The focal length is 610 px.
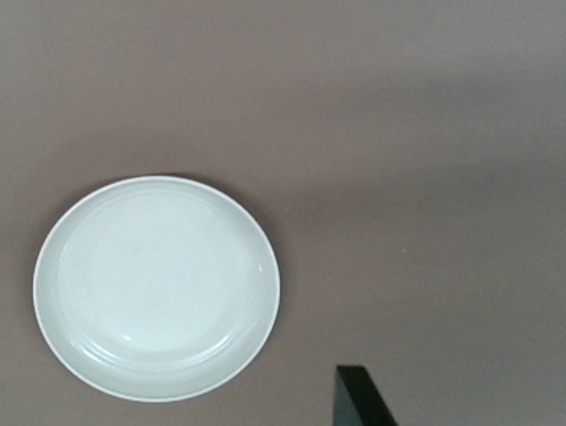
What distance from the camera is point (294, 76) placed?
47.8 cm

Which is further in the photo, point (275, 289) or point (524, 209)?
point (524, 209)

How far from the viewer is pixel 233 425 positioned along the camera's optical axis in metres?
0.571

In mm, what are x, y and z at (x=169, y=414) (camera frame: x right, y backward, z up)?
(-102, -557, -179)

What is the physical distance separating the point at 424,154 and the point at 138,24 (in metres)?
0.253

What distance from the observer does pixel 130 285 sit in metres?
0.508

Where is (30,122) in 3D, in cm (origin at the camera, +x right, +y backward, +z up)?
(-19.6, -45.3, 7.0)

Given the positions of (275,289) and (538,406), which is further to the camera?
(538,406)

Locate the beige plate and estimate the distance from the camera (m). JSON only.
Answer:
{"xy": [157, 287], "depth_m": 0.513}

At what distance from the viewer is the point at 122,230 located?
1.609 feet

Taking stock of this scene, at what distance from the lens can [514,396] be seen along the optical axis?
2.000 ft

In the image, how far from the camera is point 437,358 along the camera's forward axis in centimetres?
58.3

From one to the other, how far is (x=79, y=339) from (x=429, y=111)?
0.344m

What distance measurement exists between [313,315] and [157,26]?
0.914 ft

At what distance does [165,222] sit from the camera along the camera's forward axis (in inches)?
19.48

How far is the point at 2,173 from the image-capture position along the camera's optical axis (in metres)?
0.462

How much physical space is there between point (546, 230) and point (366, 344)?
0.183 m
